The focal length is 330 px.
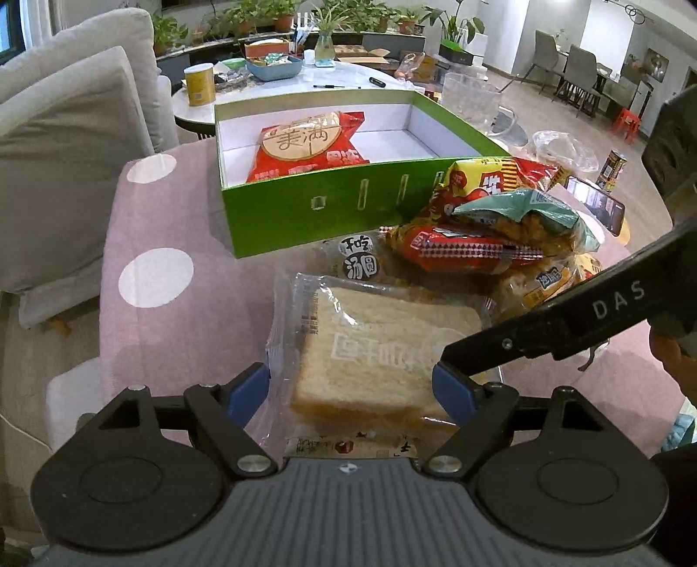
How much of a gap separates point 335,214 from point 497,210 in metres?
0.13

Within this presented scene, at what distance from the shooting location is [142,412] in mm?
68

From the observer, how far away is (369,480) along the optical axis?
0.05m

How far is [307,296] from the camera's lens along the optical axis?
0.17 meters

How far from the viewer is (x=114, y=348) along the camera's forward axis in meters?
0.20

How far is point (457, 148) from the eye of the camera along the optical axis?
1.178ft

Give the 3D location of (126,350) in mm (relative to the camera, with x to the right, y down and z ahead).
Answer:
(-164, 43, 199)

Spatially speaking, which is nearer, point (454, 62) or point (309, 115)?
point (309, 115)

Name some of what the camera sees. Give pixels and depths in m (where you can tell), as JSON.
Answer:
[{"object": "white round table", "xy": [270, 90]}, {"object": "phone", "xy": [597, 210], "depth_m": 0.507}, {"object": "open green box", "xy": [340, 205], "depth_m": 0.260}, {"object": "grey sofa cushion", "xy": [57, 175]}, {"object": "glass mug", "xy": [471, 94]}, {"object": "red pack", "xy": [462, 253], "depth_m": 0.204}]

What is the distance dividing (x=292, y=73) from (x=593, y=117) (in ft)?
14.74

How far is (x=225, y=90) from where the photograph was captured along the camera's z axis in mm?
830

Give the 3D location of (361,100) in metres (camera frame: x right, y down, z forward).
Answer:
(0.018, -0.258, 0.389)

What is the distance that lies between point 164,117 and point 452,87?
65.5 cm

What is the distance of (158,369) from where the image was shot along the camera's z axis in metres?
0.19

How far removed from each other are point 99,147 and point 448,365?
0.55 meters

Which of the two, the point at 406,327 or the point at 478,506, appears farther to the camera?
the point at 406,327

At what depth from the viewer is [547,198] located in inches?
7.11

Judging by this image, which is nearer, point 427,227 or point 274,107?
point 427,227
